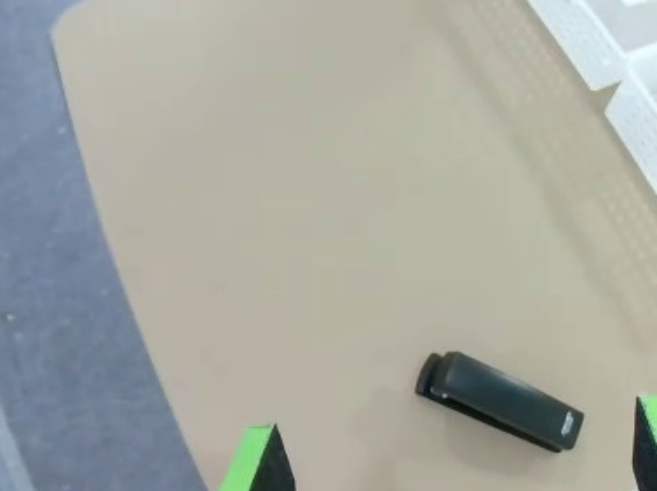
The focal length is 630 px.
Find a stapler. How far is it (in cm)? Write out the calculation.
Position in the image: (501, 403)
Edges: (422, 366), (577, 433)
Span in the image = sqrt((577 - 422)**2 + (433 - 366)**2) = 169 px
Actual span ~ 12.2 cm
Depth = focal length * actual span / span in the image = 630 * 12.2 / 169 = 45.5 cm
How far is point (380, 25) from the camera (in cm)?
55.0
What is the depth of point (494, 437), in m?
0.45
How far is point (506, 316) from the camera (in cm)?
48.1
